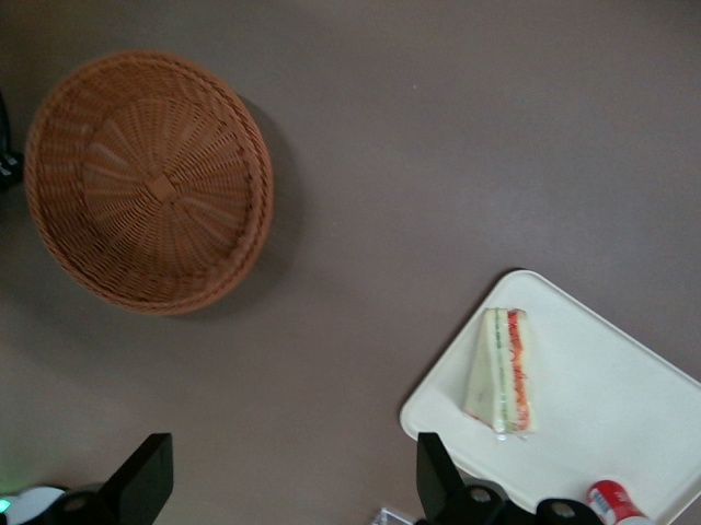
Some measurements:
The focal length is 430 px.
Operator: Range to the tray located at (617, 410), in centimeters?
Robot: Seen from the camera, the tray located at (617, 410) lies at a depth of 53 cm.
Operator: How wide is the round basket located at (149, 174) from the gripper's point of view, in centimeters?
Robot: The round basket located at (149, 174) is approximately 29 cm in width.
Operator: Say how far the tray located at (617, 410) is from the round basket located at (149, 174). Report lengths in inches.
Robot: The segment joining the tray located at (617, 410) and the round basket located at (149, 174) has a length of 25 in.
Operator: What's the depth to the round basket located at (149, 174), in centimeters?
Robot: From the viewpoint of this photo, the round basket located at (149, 174) is 51 cm away.
